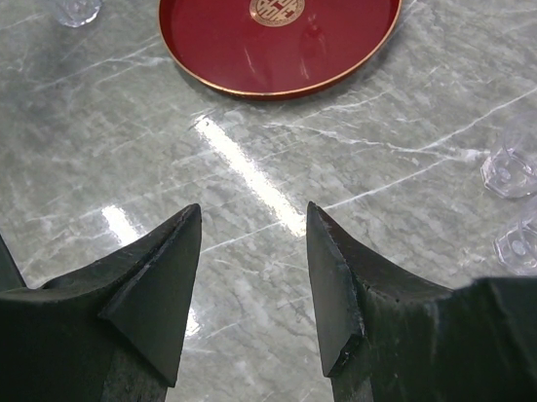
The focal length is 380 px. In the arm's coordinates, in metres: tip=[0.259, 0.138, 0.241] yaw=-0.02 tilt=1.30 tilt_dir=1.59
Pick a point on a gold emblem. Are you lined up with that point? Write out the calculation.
Gold emblem: pixel (276, 5)
Going straight down, the gripper lands at: (295, 285)
Offset right in the picture: about -0.016 m
Offset up in the picture: about 0.346 m
Picture right, in the arm's axes = (cos(yaw), sin(yaw)) = (cos(-0.02), sin(-0.02)) = (1.000, -0.020)
Picture up, in the arm's axes = (-sin(yaw), cos(yaw)) = (0.020, 1.000)
Move = offset right * picture right + offset up * picture up = -0.016 * (1.000, -0.020) + 0.346 * (0.020, 1.000) = (-0.009, 0.346) m
Goal = tip + move = (0.259, 0.138) + (-0.009, 0.346) = (0.250, 0.484) m
Distance to move = sqrt((-0.009)^2 + 0.346^2) = 0.346 m
Lined up (within 0.02 m)? 0.346 >= 0.02, so no
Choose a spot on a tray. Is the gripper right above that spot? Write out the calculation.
Tray: pixel (222, 36)
Going straight down, the gripper lands at: (295, 285)
Offset right in the picture: about -0.084 m
Offset up in the picture: about 0.302 m
Picture right, in the arm's axes = (cos(yaw), sin(yaw)) = (cos(-0.02), sin(-0.02)) = (1.000, -0.020)
Picture up, in the arm's axes = (-sin(yaw), cos(yaw)) = (0.020, 1.000)
Move = offset right * picture right + offset up * picture up = -0.084 * (1.000, -0.020) + 0.302 * (0.020, 1.000) = (-0.078, 0.304) m
Goal = tip + move = (0.259, 0.138) + (-0.078, 0.304) = (0.181, 0.442) m
Distance to move = sqrt((-0.078)^2 + 0.304^2) = 0.314 m
Lined up (within 0.02 m)? 0.314 >= 0.02, so no
